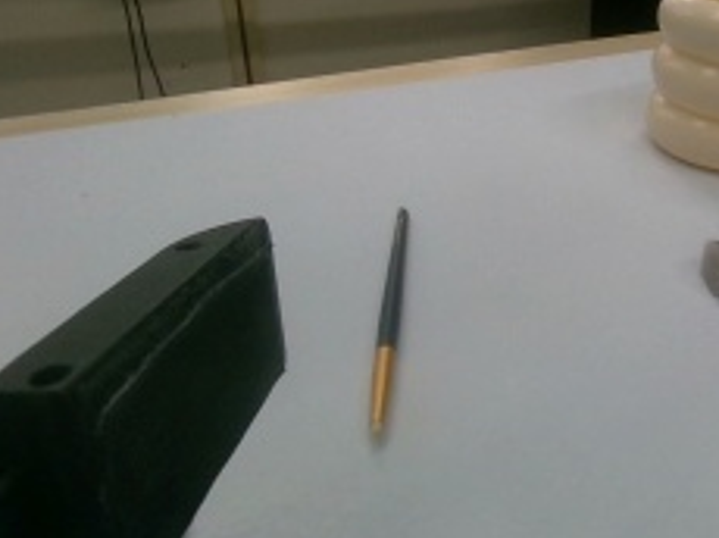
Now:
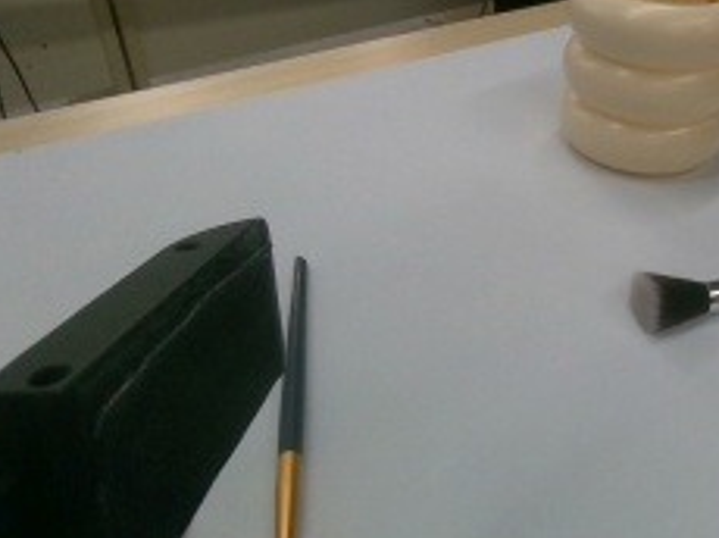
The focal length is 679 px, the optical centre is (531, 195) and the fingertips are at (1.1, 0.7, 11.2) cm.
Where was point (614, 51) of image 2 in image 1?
[701, 50]
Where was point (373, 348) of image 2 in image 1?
[461, 283]
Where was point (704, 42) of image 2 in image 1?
out of view
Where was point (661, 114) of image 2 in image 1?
out of view
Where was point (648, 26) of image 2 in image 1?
out of view
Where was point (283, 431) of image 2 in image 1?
[382, 329]
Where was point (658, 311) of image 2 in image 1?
out of view
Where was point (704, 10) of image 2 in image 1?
out of view
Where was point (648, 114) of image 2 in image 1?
out of view
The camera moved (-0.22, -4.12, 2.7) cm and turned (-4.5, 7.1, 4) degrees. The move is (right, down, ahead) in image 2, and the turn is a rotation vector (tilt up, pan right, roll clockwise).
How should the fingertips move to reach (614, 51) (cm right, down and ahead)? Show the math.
Same point in image 1: (701, 50)
Lens distortion: small
Without the rotation = (701, 50) rotated by (4.5, -7.1, -4) degrees = (604, -12)
Shift in y = -12 - 51 = -63 px
Pixels from centre = -12 - 195 = -207 px
Depth = (focal length × move down - pixels from centre × move ahead) / shift = (679 × (-4.12) - (-207) × 2.7) / (-63) = (-2797.48 - (-558.9)) / (-63) = -2238.58 / (-63) = 35.5 cm
Right of the camera = (x - centre x) × depth / focal length = (614 - 531) × 35.5 / 679 = 4.3 cm
Down from the camera = (y - centre y) × depth / focal length = (51 - 195) × 35.5 / 679 = -7.5 cm
Offset = (right, down, depth) - fingertips = (4.3, -7.5, 35.5) - (1.1, 0.7, 11.2) = (3.2, -8.2, 24.3) cm
Between the fingers? no
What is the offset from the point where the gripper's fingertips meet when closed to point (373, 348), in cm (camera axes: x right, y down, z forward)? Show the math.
Same point in image 1: (461, 283)
Lens distortion: small
Without the rotation = (461, 283) rotated by (4.5, -7.1, -4) degrees = (380, 238)
Shift in y = 238 - 348 = -110 px
Pixels from centre = 238 - 195 = 43 px
Depth = (focal length × move down - pixels from centre × move ahead) / shift = (679 × (-4.12) - 43 × 2.7) / (-110) = (-2797.48 - 116.1) / (-110) = -2913.58 / (-110) = 26.5 cm
Right of the camera = (x - centre x) × depth / focal length = (373 - 531) × 26.5 / 679 = -6.2 cm
Down from the camera = (y - centre y) × depth / focal length = (348 - 195) × 26.5 / 679 = 6.0 cm
Offset = (right, down, depth) - fingertips = (-6.2, 6.0, 26.5) - (1.1, 0.7, 11.2) = (-7.3, 5.3, 15.3) cm
Between the fingers? no
